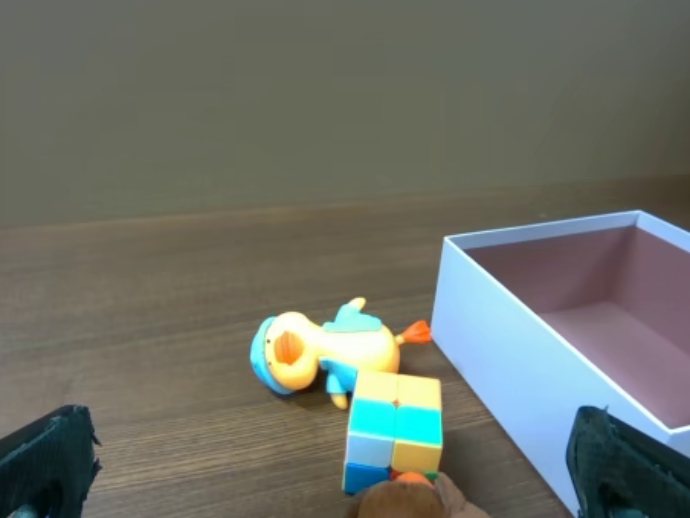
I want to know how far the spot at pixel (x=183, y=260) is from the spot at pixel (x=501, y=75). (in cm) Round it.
roughly 45 cm

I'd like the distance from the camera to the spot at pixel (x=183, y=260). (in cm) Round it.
I'd say 50 cm.

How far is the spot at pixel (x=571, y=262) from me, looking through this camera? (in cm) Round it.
42 cm.

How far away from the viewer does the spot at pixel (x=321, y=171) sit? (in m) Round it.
It's about 0.63 m away.

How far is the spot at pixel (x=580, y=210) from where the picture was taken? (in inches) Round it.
About 26 in.

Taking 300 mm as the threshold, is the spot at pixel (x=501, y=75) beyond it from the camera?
Yes

